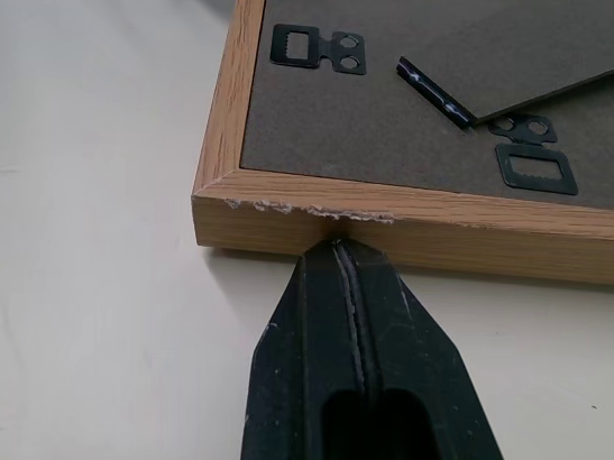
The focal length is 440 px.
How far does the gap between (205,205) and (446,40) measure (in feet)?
0.34

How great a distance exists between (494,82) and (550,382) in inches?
3.22

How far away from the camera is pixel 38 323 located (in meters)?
0.09

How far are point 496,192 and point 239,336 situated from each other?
0.221 feet

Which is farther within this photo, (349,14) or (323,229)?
(349,14)

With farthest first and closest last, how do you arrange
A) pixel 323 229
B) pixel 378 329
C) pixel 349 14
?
pixel 349 14, pixel 323 229, pixel 378 329

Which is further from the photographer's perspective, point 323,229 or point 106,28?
point 106,28

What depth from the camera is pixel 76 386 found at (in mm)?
85

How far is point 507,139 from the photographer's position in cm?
12.0

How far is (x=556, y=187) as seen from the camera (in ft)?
0.35

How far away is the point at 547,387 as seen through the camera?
10.0cm

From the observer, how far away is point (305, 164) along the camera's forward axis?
100 mm

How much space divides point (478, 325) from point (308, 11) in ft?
0.39

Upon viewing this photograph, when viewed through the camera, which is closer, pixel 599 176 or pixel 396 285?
pixel 396 285

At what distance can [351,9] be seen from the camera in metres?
0.16

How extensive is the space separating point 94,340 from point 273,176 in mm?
51

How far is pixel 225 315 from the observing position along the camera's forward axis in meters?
0.10

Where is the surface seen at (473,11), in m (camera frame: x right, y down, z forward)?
(0.063, -0.082, 0.164)

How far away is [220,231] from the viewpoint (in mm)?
96

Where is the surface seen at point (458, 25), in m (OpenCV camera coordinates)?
(0.053, -0.072, 0.153)

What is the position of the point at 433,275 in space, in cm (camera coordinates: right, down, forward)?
(3.1, 1.1, 11.0)

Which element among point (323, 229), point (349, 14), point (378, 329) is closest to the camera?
point (378, 329)

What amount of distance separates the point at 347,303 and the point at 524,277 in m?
0.07
